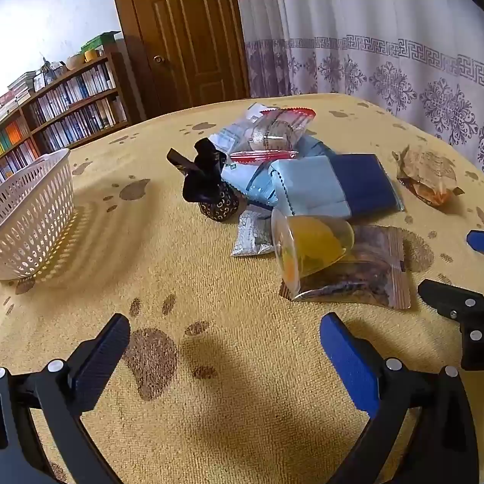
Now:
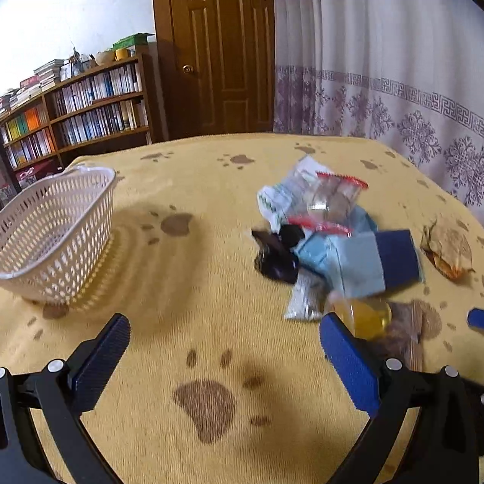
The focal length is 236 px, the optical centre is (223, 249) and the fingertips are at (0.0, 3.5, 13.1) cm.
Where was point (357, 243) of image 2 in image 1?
[305, 166]
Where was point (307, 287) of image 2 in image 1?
[253, 220]
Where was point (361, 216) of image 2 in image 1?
[313, 144]
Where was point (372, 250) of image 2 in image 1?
[326, 173]
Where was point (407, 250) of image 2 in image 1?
[374, 174]
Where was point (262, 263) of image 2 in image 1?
[208, 207]
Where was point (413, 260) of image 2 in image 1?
[385, 184]
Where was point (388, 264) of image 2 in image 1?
[351, 187]
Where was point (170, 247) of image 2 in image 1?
[126, 210]
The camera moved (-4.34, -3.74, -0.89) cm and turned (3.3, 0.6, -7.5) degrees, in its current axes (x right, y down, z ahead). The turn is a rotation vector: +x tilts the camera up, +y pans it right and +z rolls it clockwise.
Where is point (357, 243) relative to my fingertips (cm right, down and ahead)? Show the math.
In image 1: (305, 166)
Lens distortion: too large to triangulate
Depth by eye ≈ 16.8 cm
Right of the camera ≈ 10.9 cm
Down from the camera ≈ -0.5 cm
From the fingertips = (right, down, depth) − fingertips = (10.9, -0.5, 16.8) − (0.0, 3.5, 13.1) = (10.9, -4.0, 3.7) cm
Between the fingers? no
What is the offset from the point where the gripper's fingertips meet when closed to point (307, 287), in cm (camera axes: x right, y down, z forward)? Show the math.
In image 1: (253, 220)
Lens distortion: too large to triangulate
Depth by eye ≈ 17.7 cm
Right of the camera ≈ 6.6 cm
Down from the camera ≈ 3.0 cm
From the fingertips = (right, down, depth) − fingertips = (6.6, 3.0, 17.7) − (0.0, 3.5, 13.1) = (6.6, -0.5, 4.6) cm
Between the fingers? no
